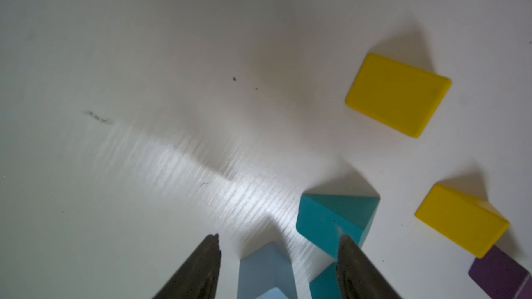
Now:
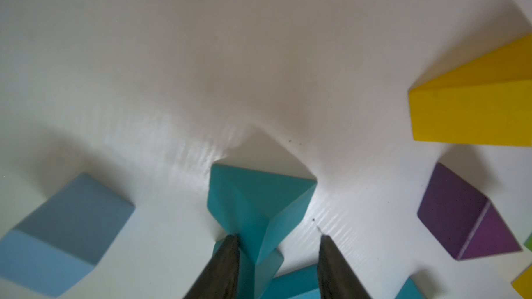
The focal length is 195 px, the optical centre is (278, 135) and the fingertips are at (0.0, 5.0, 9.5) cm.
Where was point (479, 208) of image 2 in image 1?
[521, 277]
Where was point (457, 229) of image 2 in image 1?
[504, 288]
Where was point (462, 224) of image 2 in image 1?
[508, 286]
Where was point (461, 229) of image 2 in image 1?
[507, 289]
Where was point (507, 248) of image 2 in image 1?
out of view
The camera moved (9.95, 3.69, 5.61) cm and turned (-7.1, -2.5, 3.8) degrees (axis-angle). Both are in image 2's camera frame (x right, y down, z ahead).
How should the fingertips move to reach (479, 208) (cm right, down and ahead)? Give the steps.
Match in image 1: (521, 277)
Lens distortion: small
Without the rotation = (521, 277) rotated by (7.1, 2.5, -3.8) degrees = (532, 234)
Parallax in x = 532 − 479 = 53 px
Pixels from centre = 532 − 278 = 254 px
Depth = (focal length × move right − pixels from centre × move ahead) / parallax = (195 × 9.95 − 254 × 5.61) / 53 = (1940.25 − 1424.94) / 53 = 515.31 / 53 = 9.7 cm
Right of the camera ≈ 10.0 cm
Down from the camera ≈ 3.5 cm
From the fingertips = (right, down, depth) − fingertips = (10.0, 3.5, 9.7) − (0.0, 5.0, 9.5) = (10.0, -1.5, 0.2) cm
Would the fingertips close on that exact spot? no
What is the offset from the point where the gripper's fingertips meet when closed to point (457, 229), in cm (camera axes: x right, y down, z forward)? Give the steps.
Match in image 1: (504, 288)
Lens distortion: small
Without the rotation = (504, 288) rotated by (7.1, 2.5, -3.8) degrees = (514, 244)
Parallax in x = 514 − 457 = 57 px
Pixels from centre = 514 − 278 = 236 px
Depth = (focal length × move right − pixels from centre × move ahead) / parallax = (195 × 9.95 − 236 × 5.61) / 57 = (1940.25 − 1323.96) / 57 = 616.29 / 57 = 10.8 cm
Right of the camera ≈ 9.9 cm
Down from the camera ≈ 4.9 cm
From the fingertips = (right, down, depth) − fingertips = (9.9, 4.9, 10.8) − (0.0, 5.0, 9.5) = (9.9, -0.1, 1.3) cm
Would the fingertips close on that exact spot? no
